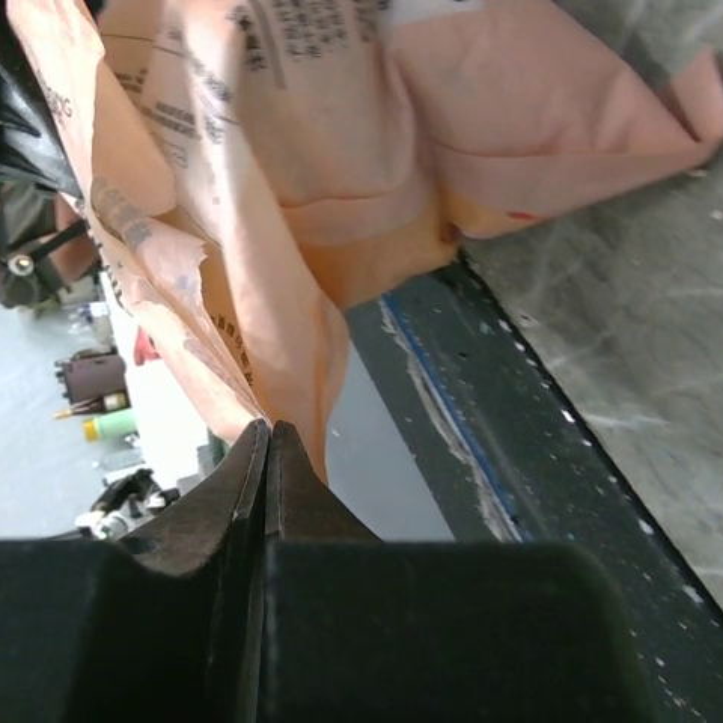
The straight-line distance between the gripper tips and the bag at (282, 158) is 2.7 inches.
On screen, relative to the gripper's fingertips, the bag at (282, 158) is higher.
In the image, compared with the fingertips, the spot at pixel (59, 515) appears lower.
